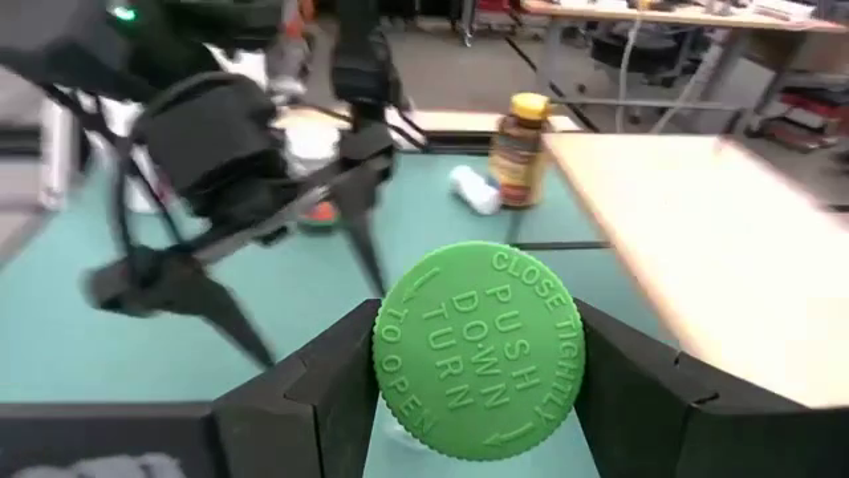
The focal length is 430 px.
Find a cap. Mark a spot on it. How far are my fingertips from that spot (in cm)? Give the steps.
Where the fingertips would meet: at (467, 316), depth ≈ 10.9 cm
Cap: at (479, 340), depth ≈ 8.7 cm
Forward = object depth - fingertip depth = 8.7 - 10.9 = -2.2 cm
Right of the fingertips ≈ 0.0 cm
Down from the fingertips ≈ 0.1 cm
Total distance = sqrt(forward^2 + right^2 + down^2) = sqrt((-2.2)^2 + 0.0^2 + 0.1^2) = 2.2 cm
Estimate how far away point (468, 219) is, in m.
0.54
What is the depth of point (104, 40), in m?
0.18
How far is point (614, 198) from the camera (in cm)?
32.6
